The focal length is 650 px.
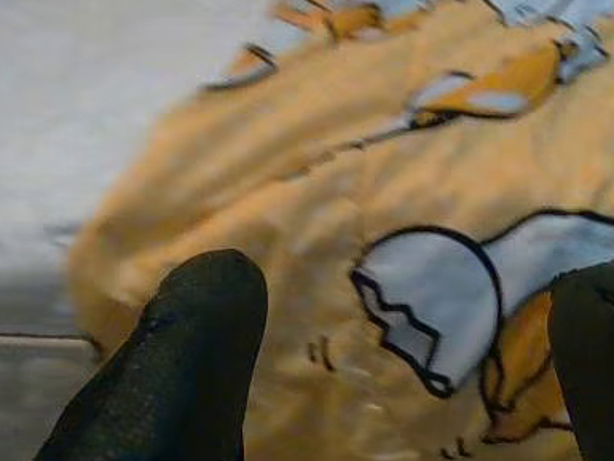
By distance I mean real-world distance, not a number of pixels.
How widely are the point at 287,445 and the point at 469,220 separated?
0.720 feet

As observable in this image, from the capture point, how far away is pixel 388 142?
1.464ft

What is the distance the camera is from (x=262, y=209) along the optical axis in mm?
440

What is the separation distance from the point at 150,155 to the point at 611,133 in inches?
12.74

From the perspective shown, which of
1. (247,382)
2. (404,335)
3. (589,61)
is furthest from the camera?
(589,61)

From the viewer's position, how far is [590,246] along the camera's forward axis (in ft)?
1.315

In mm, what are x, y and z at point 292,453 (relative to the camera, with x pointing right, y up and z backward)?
(-10, -171, -494)

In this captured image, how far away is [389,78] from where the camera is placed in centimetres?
54.0

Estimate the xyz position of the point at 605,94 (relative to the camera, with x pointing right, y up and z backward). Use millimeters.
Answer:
(229, 104, -485)

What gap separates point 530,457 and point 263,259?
242 millimetres

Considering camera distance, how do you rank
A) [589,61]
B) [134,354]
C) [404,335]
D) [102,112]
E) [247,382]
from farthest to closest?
1. [102,112]
2. [589,61]
3. [404,335]
4. [247,382]
5. [134,354]

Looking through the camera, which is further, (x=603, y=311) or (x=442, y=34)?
(x=442, y=34)

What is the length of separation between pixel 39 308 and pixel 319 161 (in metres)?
0.252

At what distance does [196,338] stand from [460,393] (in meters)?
0.396

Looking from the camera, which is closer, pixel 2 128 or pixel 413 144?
pixel 413 144

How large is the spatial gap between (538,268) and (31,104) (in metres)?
0.517

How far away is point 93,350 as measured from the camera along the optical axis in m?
0.527

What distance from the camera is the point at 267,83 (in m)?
0.529

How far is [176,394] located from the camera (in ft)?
0.221

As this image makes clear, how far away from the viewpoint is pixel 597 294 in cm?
8.5

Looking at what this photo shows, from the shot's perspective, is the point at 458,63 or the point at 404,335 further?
the point at 458,63

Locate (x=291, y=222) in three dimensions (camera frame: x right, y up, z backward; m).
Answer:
(-0.010, 0.005, -0.436)

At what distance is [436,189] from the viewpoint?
0.426 m
